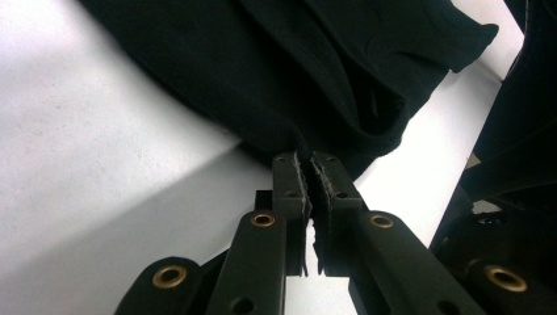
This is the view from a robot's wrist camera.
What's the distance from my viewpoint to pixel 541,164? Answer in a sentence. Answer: The distance between the camera and pixel 541,164 comes out to 42.9 centimetres.
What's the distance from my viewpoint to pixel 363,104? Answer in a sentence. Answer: The distance between the camera and pixel 363,104 comes out to 16.8 centimetres.
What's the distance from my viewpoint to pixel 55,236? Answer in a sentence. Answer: The distance between the camera and pixel 55,236 comes out to 8.6 centimetres.
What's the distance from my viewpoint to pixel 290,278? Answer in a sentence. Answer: The distance between the camera and pixel 290,278 comes out to 12.5 centimetres.
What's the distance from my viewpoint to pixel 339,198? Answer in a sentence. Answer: The distance between the camera and pixel 339,198 comes out to 7.6 centimetres.
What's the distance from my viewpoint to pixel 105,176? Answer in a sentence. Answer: The distance between the camera and pixel 105,176 comes out to 9.7 centimetres.
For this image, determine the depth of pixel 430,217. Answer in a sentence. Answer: The distance between the lens and pixel 430,217 is 19.7 centimetres.
